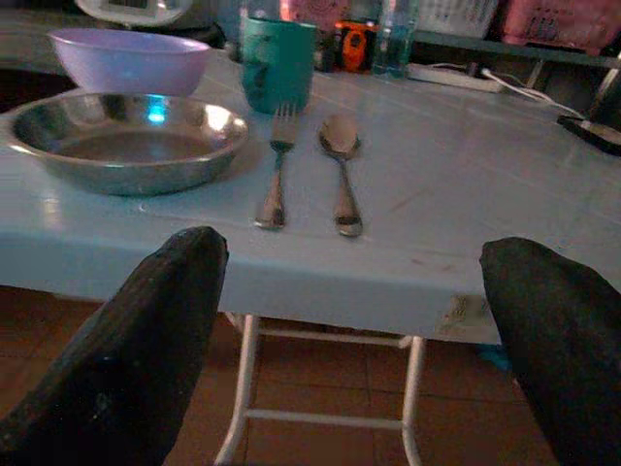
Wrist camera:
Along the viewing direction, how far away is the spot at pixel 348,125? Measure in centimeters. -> 37.9 centimeters
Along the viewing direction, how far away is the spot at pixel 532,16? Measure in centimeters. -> 80.0 centimeters
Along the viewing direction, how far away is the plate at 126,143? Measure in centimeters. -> 30.3 centimeters
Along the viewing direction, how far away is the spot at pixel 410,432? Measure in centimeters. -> 80.4 centimeters
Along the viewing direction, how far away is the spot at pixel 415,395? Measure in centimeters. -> 82.3 centimeters
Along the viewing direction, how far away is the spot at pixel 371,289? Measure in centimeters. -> 21.1 centimeters
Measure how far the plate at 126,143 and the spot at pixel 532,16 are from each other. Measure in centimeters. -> 86.0 centimeters
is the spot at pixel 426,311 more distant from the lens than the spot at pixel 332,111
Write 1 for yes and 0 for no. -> 0
